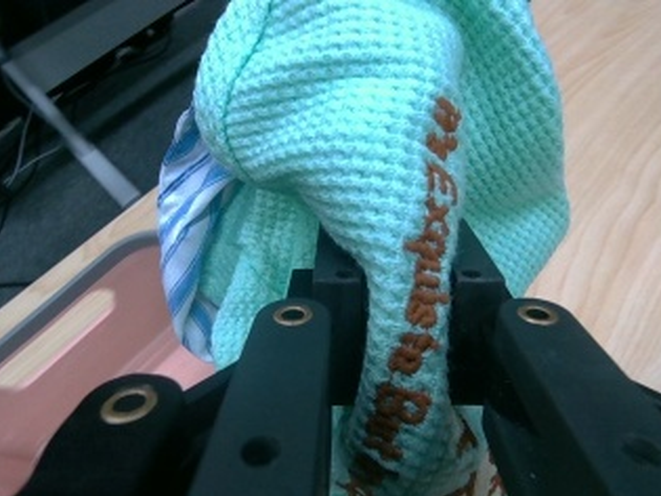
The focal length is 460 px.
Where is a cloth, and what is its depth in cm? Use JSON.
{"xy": [374, 158], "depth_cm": 8.1}
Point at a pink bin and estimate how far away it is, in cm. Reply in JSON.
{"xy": [26, 379], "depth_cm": 28.6}
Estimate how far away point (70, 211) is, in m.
1.300
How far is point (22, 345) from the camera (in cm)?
27.5
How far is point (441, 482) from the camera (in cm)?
8.7
